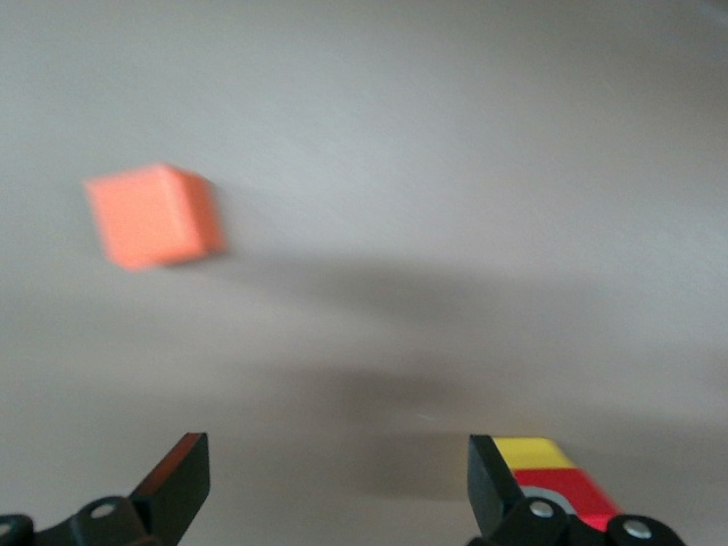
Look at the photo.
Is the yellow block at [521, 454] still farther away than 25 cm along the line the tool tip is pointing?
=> no
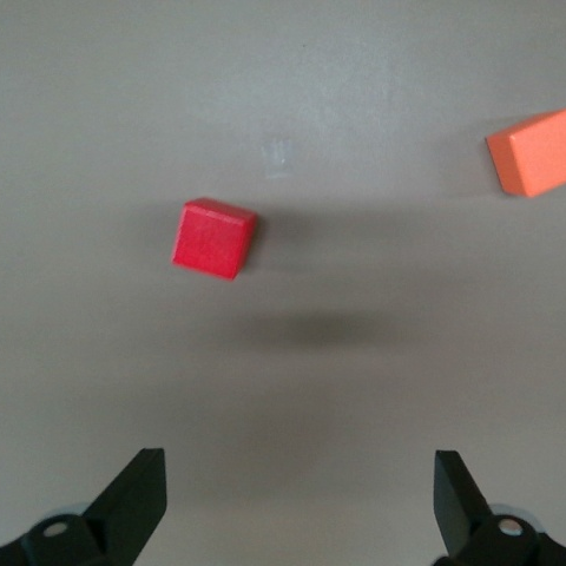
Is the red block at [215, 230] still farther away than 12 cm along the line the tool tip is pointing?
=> yes
